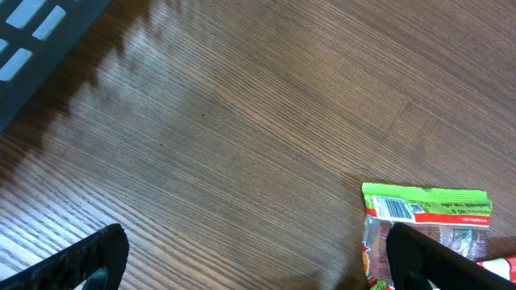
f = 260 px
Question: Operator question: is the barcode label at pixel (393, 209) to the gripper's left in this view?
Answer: No.

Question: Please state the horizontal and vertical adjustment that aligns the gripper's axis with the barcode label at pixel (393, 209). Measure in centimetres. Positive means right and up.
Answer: (13.1, -9.5)

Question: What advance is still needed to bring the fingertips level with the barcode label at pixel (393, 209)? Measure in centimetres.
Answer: 12.9

